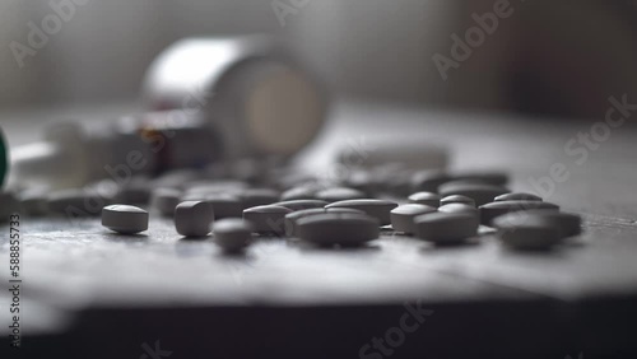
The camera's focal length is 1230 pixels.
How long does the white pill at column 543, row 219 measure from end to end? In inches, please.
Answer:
0.7 in
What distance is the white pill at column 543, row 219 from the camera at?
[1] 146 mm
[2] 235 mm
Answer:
2
